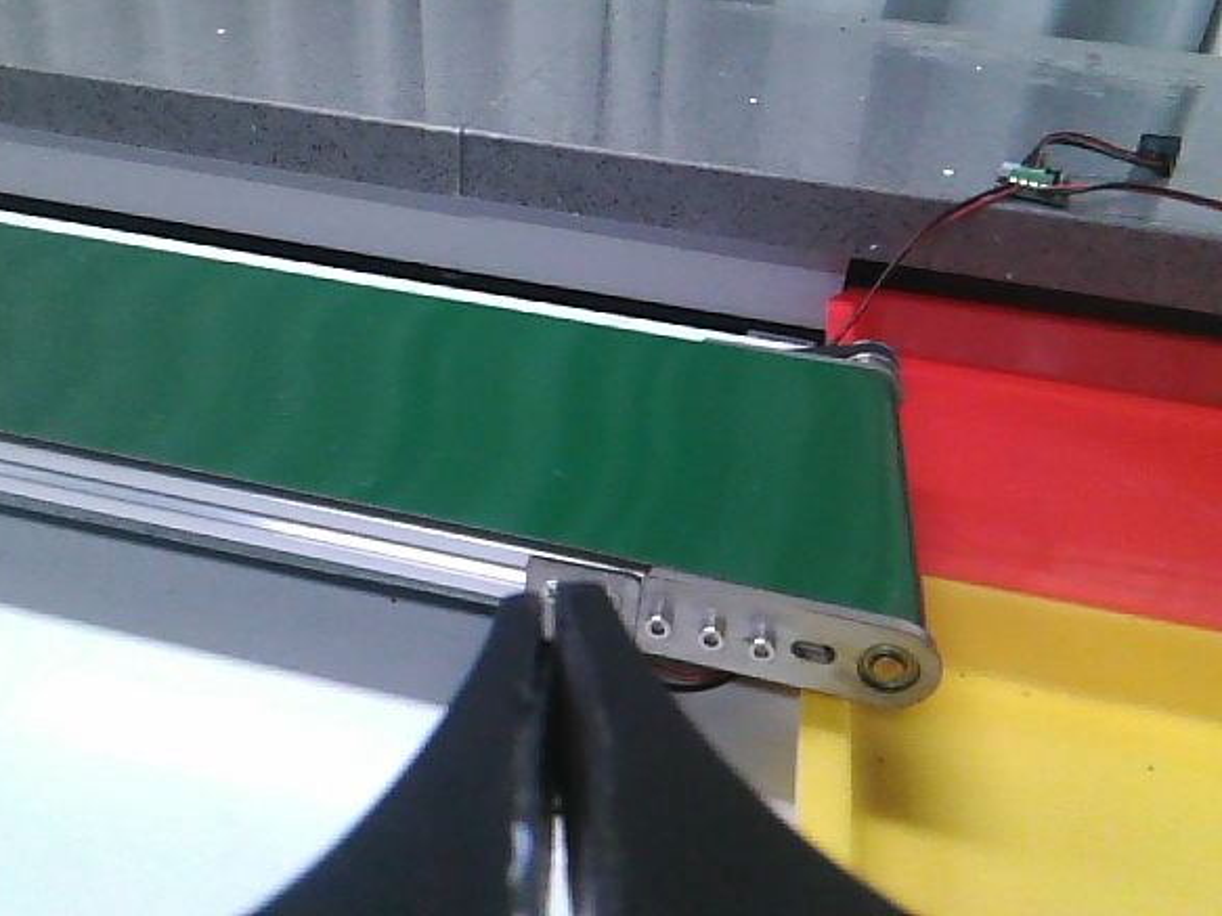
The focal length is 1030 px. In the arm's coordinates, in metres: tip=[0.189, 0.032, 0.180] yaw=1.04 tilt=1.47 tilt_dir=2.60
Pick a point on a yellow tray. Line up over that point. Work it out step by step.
Yellow tray: pixel (1051, 784)
Where the gripper would land: below the picture
Gap right in the picture ~ 0.161 m
Gap up in the picture ~ 0.144 m
Picture right, in the arm's axes = (cos(yaw), sin(yaw)) = (cos(1.04), sin(1.04)) = (0.506, 0.862)
Picture up, in the arm's axes = (-sin(yaw), cos(yaw)) = (-0.862, 0.506)
Move = gap right * picture right + gap up * picture up = 0.161 * (0.506, 0.862) + 0.144 * (-0.862, 0.506) = (-0.043, 0.212) m
New position = tip + move = (0.189, 0.032) + (-0.043, 0.212) = (0.146, 0.244) m
Length of the move = sqrt((-0.043)**2 + 0.212**2) = 0.216 m
Already lined up (within 0.02 m)? 0.216 >= 0.02, so no
